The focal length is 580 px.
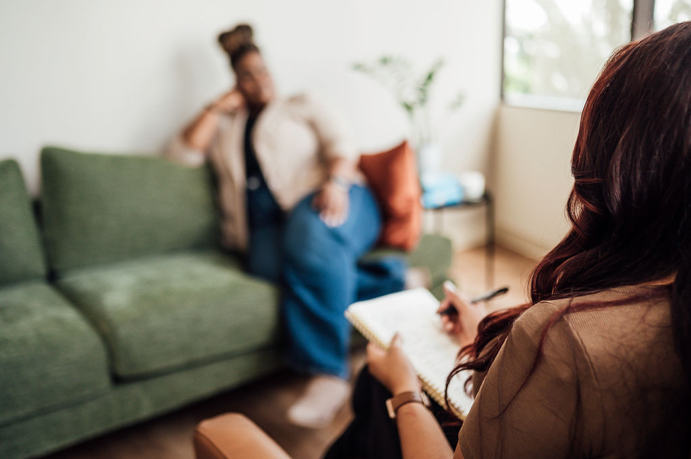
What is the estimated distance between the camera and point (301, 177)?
224cm

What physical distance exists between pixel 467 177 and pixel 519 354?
2086 mm

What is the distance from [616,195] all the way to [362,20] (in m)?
2.38

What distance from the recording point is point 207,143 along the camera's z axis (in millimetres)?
2363

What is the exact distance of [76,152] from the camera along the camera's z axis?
6.88ft

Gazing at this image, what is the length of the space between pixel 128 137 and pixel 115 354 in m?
1.08

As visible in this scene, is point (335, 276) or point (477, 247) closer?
point (335, 276)

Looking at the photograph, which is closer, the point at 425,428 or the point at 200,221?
the point at 425,428

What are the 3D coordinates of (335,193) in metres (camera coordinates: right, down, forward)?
(-0.04, -0.13, 2.05)

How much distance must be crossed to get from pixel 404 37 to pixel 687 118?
2.51 metres

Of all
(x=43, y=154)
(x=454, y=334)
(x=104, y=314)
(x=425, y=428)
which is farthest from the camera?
(x=43, y=154)

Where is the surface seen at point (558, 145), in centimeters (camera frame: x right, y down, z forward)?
(105, -41, 287)

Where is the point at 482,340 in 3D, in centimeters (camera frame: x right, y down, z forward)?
(22, 18, 95)

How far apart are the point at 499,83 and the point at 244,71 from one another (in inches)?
66.0

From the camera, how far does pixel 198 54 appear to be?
246cm

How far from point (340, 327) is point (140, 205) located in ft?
2.90

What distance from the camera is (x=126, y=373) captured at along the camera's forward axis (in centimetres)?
165

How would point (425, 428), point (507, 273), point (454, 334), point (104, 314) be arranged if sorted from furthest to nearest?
point (507, 273)
point (104, 314)
point (454, 334)
point (425, 428)

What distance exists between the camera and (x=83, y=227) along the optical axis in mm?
2049

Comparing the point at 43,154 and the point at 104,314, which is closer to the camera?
the point at 104,314

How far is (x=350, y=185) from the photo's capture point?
7.13ft

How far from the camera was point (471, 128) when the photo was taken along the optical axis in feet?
10.8

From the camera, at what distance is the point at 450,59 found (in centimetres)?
312
